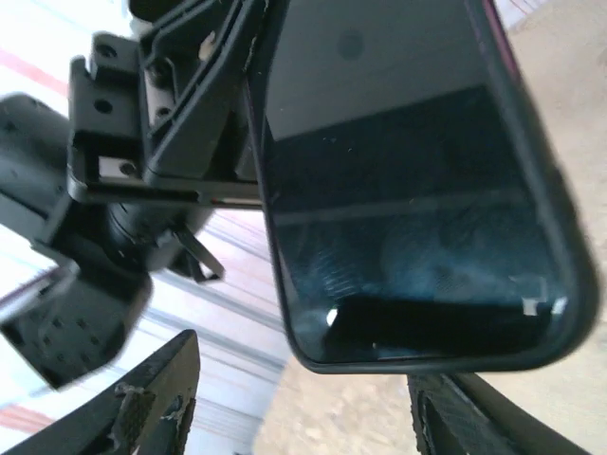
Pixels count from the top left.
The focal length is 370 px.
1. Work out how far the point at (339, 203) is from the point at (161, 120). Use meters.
0.084m
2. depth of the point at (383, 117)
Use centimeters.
7.7cm
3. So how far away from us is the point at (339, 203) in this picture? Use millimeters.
86mm
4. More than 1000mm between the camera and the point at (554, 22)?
no
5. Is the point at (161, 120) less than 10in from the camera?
yes
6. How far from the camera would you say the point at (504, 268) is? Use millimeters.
57mm
